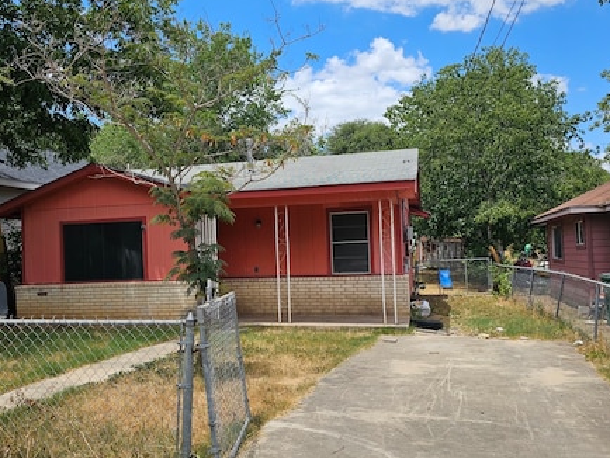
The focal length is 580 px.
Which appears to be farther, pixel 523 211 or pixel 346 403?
pixel 523 211

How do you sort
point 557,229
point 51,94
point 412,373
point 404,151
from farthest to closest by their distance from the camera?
point 557,229, point 404,151, point 51,94, point 412,373

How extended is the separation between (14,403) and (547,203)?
23.0 meters

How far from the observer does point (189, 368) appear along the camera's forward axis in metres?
3.54

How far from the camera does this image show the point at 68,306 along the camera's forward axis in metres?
11.9

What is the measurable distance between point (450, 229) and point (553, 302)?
13.4 m

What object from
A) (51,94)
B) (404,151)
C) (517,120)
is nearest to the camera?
(51,94)

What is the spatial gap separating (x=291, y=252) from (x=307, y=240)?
1.44 feet

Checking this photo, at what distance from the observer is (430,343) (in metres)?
9.67

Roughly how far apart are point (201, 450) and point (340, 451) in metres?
1.06

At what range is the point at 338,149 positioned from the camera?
163 ft

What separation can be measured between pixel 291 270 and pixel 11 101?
6.62 m

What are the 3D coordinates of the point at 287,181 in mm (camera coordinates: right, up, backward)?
(-387, 999, -12367)

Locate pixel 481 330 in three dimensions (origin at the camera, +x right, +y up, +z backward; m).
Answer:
(3.30, -1.92, -11.09)

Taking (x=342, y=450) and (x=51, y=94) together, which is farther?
(x=51, y=94)

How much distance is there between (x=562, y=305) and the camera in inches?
457

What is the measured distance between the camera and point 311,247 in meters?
12.9

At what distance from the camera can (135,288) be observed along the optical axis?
1166cm

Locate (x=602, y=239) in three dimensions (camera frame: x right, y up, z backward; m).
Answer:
(7.55, -0.28, -15.26)

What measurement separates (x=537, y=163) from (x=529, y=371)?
18.5m

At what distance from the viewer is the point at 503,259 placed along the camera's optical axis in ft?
86.0

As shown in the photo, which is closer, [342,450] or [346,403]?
[342,450]

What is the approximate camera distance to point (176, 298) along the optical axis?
1146 centimetres
